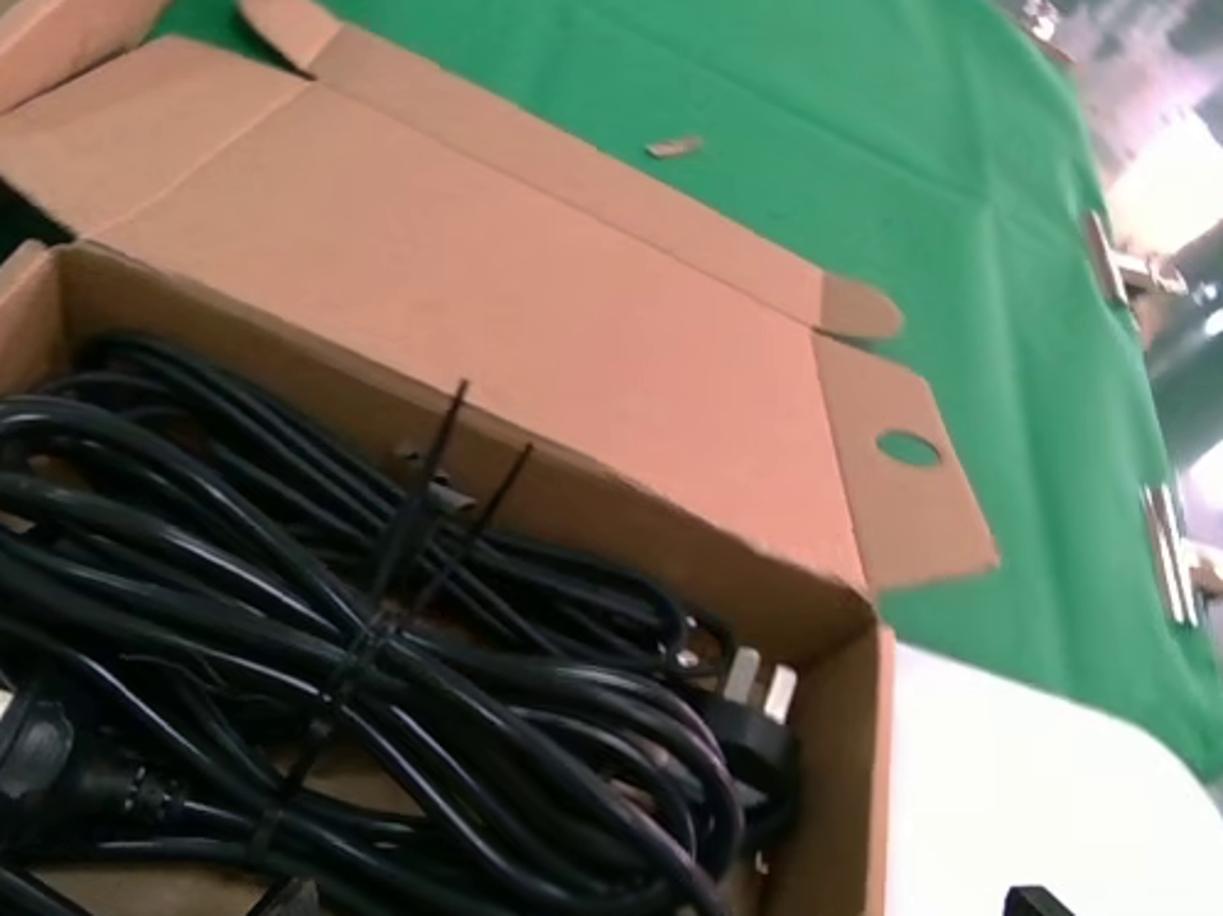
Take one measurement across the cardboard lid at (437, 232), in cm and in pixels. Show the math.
Actual span ≈ 32.1 cm
Opposite edges: (92, 73), (966, 477)
Span in the image = √((966 - 92)² + (477 - 73)²) = 963 px
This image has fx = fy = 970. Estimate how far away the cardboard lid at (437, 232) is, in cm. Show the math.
Depth = focal length · actual span / span in the image = 970 · 32.1 / 963 = 32.3 cm
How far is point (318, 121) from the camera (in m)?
0.352
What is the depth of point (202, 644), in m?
0.198
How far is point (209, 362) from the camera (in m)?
0.253
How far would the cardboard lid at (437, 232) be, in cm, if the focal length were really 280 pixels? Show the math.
Depth = focal length · actual span / span in the image = 280 · 32.1 / 963 = 9.3 cm
